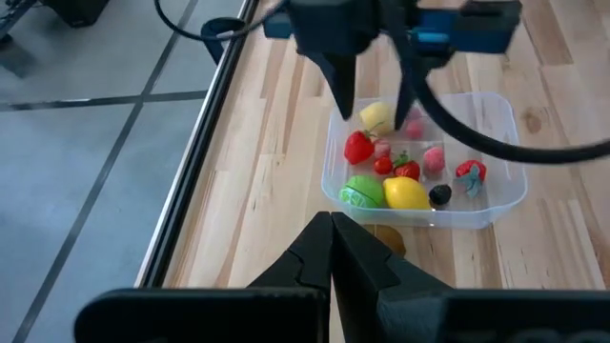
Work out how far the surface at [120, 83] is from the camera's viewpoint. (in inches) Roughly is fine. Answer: 83in
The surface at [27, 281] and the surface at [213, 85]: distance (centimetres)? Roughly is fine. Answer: 162cm
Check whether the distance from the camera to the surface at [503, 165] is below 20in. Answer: Yes
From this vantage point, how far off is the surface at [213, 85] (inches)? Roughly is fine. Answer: 23in
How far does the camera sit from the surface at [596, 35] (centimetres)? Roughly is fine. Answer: 45cm
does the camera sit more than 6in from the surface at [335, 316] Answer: Yes
